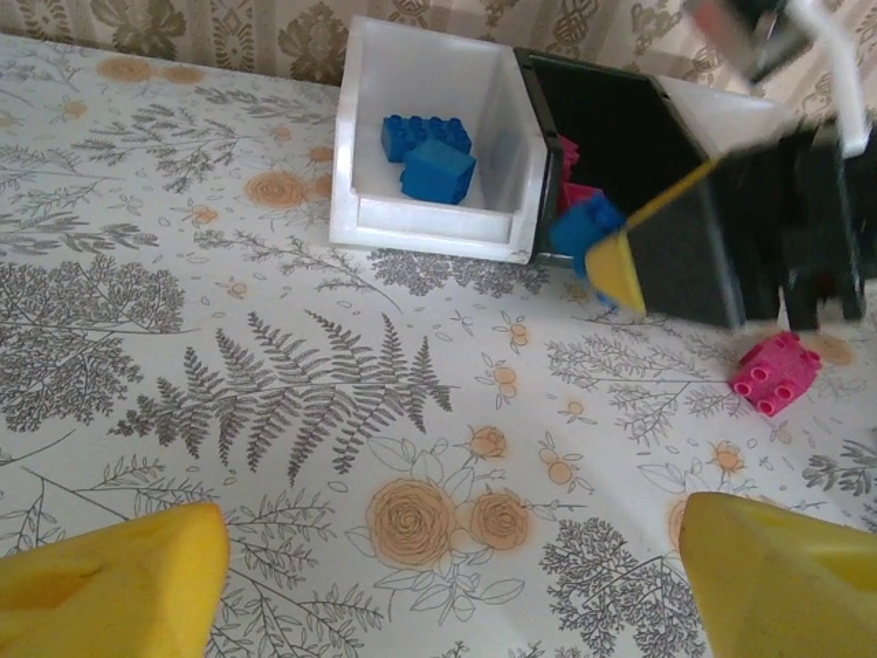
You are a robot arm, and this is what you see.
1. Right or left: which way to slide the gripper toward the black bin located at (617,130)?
right
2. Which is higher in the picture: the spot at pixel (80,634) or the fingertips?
the fingertips
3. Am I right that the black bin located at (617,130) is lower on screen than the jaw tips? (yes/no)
no
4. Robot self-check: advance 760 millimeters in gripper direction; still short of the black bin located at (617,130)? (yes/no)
no
